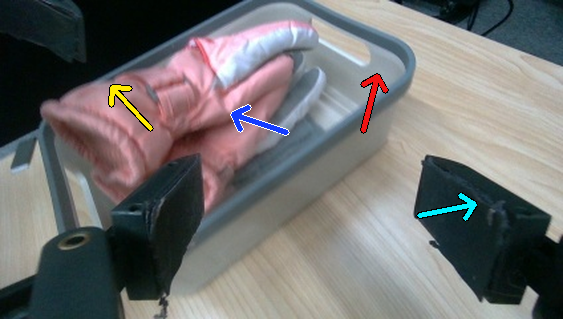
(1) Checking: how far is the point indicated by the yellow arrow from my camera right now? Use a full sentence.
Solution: The camera is separated from the point indicated by the yellow arrow by 154 millimetres.
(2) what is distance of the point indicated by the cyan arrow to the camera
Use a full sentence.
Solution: The point indicated by the cyan arrow lies at roughly 69 millimetres from the camera.
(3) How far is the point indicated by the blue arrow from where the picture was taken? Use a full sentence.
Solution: The image puts the point indicated by the blue arrow at a depth of 200 millimetres.
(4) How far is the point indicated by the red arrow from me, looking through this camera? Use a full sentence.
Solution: Relative to the camera, the point indicated by the red arrow sits at a depth of 255 millimetres.
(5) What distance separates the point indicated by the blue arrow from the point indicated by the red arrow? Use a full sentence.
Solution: Between the point indicated by the blue arrow and the point indicated by the red arrow, the distance is 137 millimetres.
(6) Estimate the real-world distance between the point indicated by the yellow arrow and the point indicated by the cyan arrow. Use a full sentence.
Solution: A string stretched from the point indicated by the yellow arrow to the point indicated by the cyan arrow would measure 169 millimetres.
